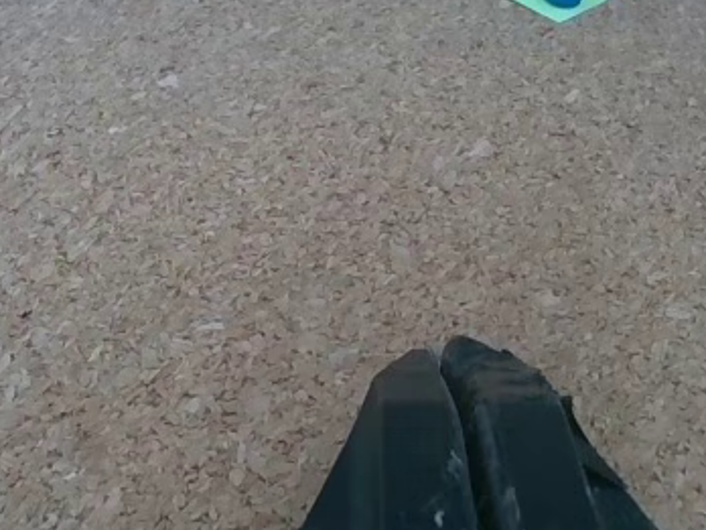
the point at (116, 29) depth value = 0.17 metres
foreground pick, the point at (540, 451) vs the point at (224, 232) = the point at (540, 451)
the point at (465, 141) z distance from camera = 0.14 metres
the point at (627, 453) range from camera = 0.10 metres
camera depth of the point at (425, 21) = 0.17 metres
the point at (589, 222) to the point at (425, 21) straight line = 0.07 metres
